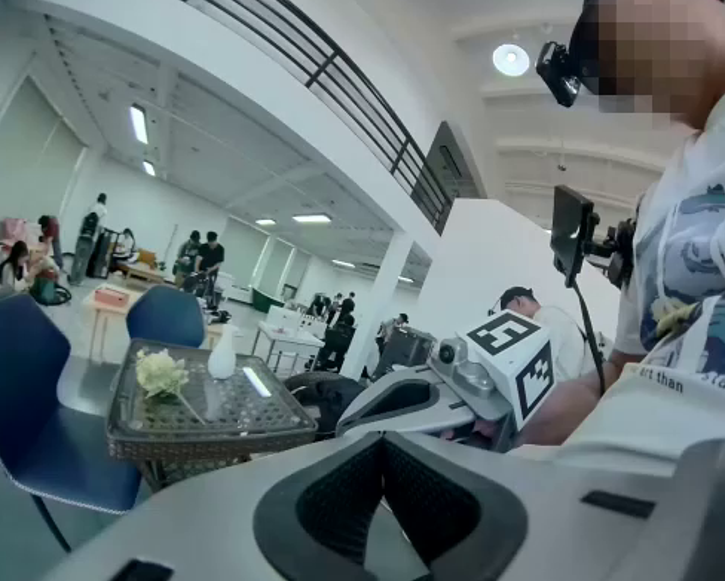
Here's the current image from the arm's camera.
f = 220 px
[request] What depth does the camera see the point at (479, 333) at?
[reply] 19.2 cm.
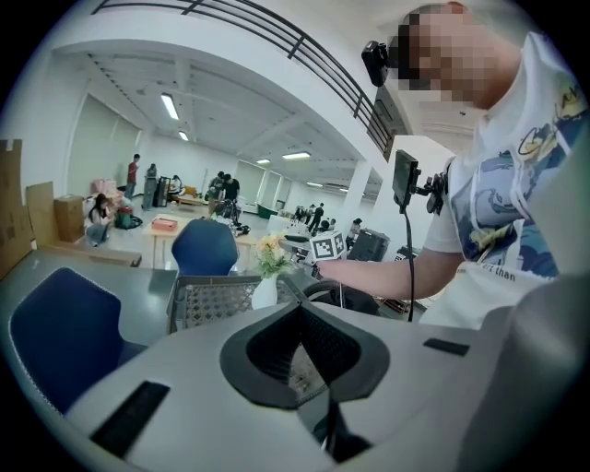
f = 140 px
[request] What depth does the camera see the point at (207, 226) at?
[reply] 84.7 cm.
